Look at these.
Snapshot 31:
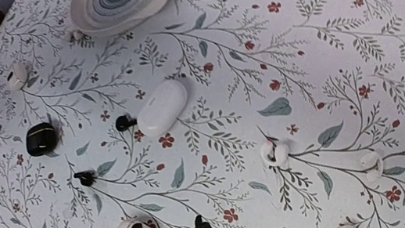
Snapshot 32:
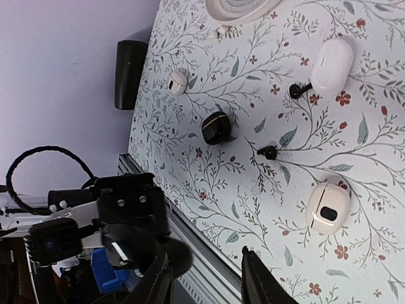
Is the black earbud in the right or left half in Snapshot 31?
left
